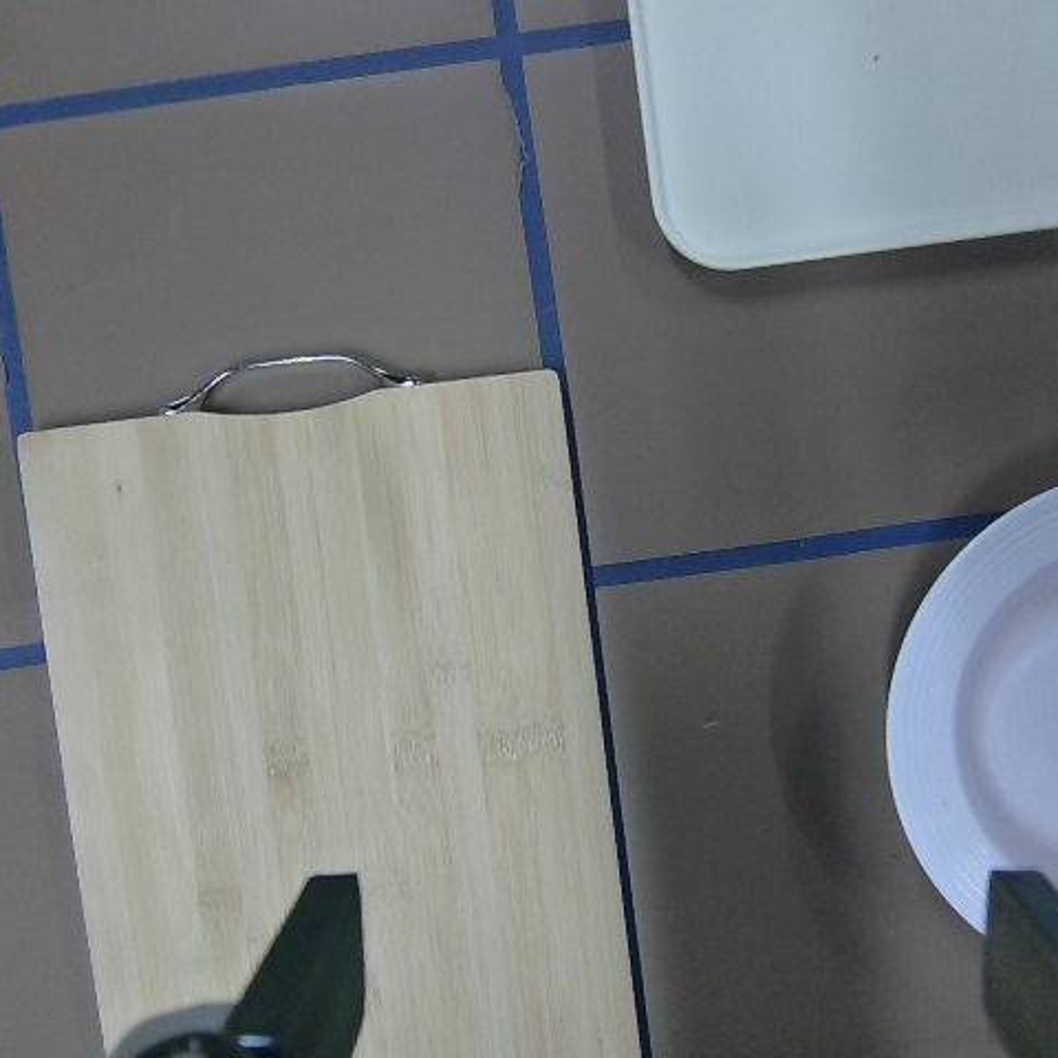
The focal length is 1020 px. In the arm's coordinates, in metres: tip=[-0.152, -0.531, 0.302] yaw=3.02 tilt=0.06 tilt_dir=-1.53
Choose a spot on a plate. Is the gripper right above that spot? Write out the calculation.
Plate: at (1037, 638)
Where the gripper would land: (620, 628)
Offset right in the picture ≈ 0.187 m
Offset up in the picture ≈ -0.004 m
Picture right, in the arm's axes = (cos(yaw), sin(yaw)) = (cos(3.02), sin(3.02)) = (-0.993, 0.121)
Picture up, in the arm's axes = (-sin(yaw), cos(yaw)) = (-0.121, -0.993)
Move = offset right * picture right + offset up * picture up = 0.187 * (-0.993, 0.121) + (-0.004) * (-0.121, -0.993) = (-0.185, 0.027) m
Target = tip + move = (-0.152, -0.531) + (-0.185, 0.027) = (-0.337, -0.504) m
Distance to move = sqrt((-0.185)^2 + 0.027^2) = 0.187 m
Lined up (within 0.02 m)? 0.187 >= 0.02, so no
